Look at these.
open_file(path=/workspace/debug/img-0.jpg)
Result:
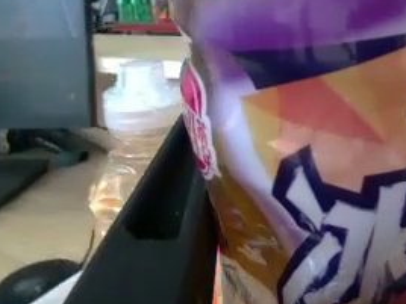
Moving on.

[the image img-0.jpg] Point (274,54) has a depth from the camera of 6.0 cm.
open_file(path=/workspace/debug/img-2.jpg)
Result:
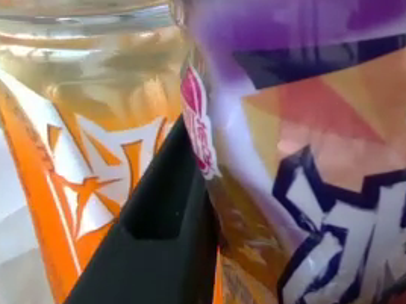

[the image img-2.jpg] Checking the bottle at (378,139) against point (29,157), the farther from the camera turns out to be point (29,157).
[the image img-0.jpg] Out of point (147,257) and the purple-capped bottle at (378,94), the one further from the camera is point (147,257).
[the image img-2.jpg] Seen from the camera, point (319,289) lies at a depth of 7.6 cm.
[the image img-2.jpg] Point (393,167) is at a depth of 6.2 cm.
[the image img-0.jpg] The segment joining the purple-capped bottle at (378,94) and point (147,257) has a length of 4.3 cm.
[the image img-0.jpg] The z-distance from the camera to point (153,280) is 7.6 cm.
